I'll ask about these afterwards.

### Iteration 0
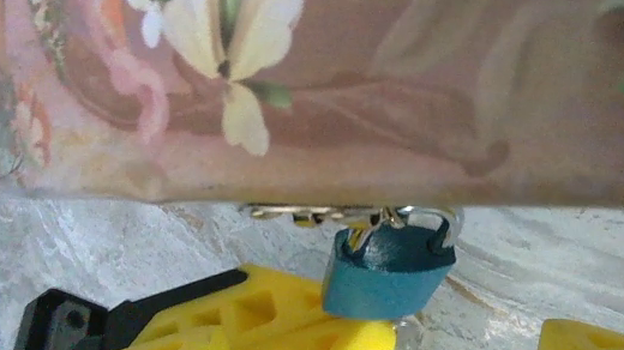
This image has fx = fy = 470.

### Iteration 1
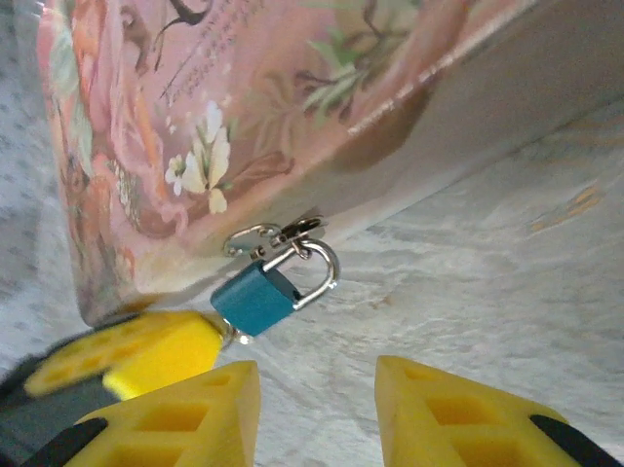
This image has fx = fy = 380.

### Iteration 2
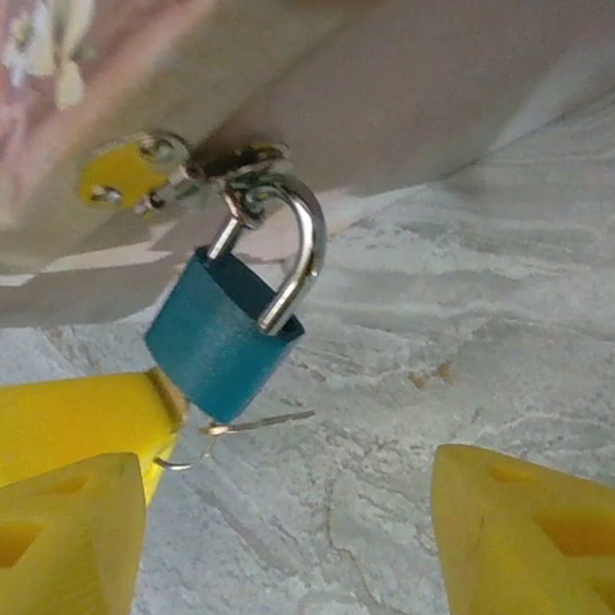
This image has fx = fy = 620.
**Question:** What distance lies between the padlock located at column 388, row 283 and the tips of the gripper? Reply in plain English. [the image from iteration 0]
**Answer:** The fingertips are 1.2 centimeters from the padlock located at column 388, row 283.

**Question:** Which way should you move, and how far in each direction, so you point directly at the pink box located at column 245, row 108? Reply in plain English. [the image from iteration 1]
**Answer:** You'd go 1.9 centimeters to the left and 5.9 centimeters up.

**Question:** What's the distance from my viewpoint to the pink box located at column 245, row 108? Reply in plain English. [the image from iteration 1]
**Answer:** About 10.1 centimeters.

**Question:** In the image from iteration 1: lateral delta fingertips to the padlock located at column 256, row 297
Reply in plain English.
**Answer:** 2.1 centimeters to the left or so.

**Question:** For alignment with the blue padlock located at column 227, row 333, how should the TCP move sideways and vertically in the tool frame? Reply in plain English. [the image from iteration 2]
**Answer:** I'd say 1.0 centimeters to the left and 1.3 centimeters up.

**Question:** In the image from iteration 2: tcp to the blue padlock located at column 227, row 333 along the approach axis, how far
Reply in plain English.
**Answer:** It's 2.0 centimeters.

